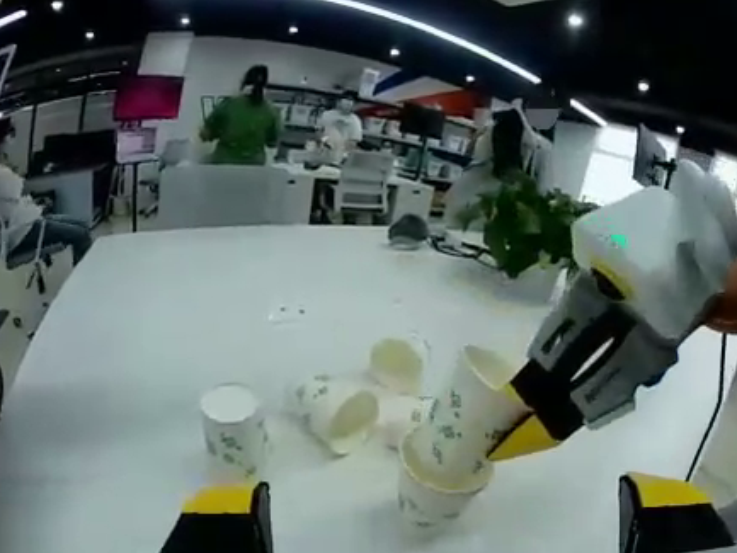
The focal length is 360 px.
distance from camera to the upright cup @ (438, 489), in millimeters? 224 millimeters
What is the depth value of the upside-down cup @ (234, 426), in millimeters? 257 millimeters
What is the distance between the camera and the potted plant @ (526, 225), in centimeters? 76.7 centimeters
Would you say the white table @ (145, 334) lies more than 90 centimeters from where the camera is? no
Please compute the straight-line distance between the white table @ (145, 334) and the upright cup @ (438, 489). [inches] 19.2 inches
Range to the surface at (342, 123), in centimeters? 345.9 centimeters
